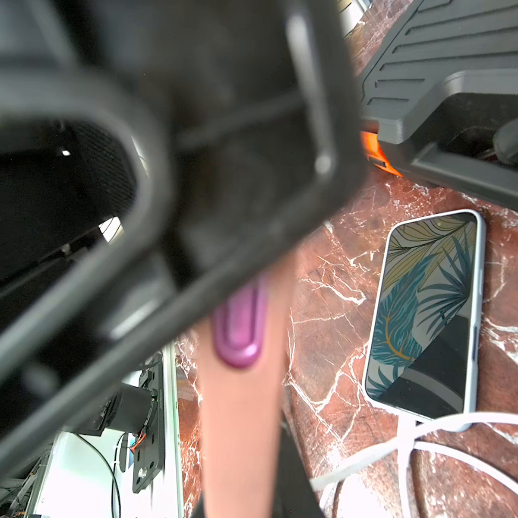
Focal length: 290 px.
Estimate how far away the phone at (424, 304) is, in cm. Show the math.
Physical size ≈ 15.1 cm
Opposite edges: (417, 419), (430, 216)
Size in pixels = √((430 − 417)² + (419 − 216)²) = 203 px
Depth = focal length × physical size / size in pixels = 290 × 15.1 / 203 = 21.6 cm
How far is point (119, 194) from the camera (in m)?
0.109
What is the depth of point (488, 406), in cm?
17.8
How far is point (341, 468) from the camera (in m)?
0.225
